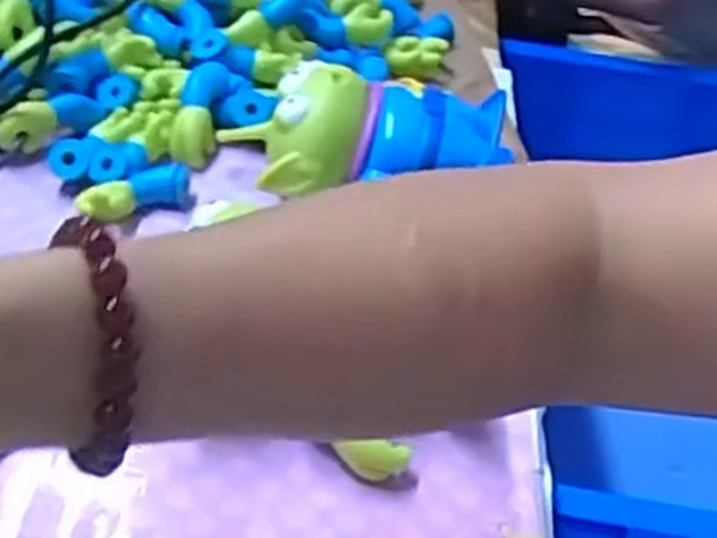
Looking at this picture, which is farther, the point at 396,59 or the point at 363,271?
the point at 396,59

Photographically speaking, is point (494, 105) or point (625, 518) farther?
point (494, 105)

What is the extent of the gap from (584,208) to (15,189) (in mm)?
397

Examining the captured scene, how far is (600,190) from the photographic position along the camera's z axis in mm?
293

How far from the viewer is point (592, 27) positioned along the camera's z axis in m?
1.125

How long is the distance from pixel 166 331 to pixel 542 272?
0.104m

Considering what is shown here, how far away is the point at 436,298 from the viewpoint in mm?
256

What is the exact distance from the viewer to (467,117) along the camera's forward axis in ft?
1.894

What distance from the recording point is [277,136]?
54.8 centimetres

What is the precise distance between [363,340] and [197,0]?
514mm

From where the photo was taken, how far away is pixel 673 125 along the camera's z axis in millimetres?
892

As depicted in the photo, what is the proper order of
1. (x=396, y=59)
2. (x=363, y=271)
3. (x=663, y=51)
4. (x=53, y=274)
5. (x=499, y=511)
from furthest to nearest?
(x=663, y=51), (x=396, y=59), (x=499, y=511), (x=363, y=271), (x=53, y=274)

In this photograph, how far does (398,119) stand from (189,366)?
364 millimetres

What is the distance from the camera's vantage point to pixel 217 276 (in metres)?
0.228

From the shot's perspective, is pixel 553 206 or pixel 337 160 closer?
pixel 553 206

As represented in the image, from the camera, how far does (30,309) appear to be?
0.199 meters

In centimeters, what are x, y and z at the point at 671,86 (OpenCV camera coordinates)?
(26.1, -15.3, 86.0)

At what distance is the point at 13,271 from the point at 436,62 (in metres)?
0.556

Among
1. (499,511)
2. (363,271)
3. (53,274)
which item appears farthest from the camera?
(499,511)

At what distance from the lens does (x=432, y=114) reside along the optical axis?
0.560m

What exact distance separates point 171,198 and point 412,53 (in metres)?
0.237

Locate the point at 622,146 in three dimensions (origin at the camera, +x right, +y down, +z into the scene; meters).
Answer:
(0.234, -0.109, 0.913)

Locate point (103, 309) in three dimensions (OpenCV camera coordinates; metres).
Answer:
(-0.052, 0.008, 0.205)
